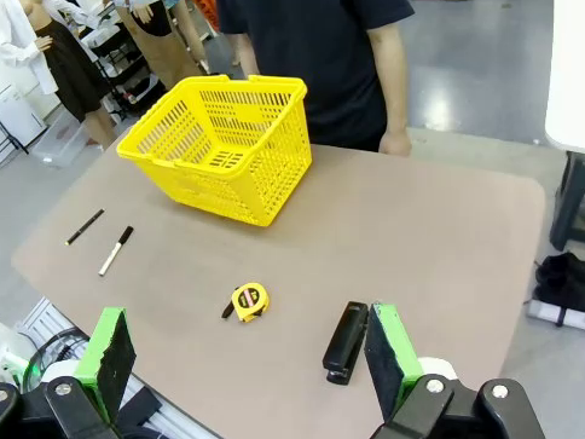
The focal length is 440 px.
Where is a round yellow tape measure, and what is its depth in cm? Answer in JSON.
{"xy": [249, 301], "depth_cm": 70.5}
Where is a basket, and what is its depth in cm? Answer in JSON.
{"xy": [223, 144], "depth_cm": 106.1}
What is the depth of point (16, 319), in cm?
231.4
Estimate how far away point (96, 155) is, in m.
3.235
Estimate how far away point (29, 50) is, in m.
2.111
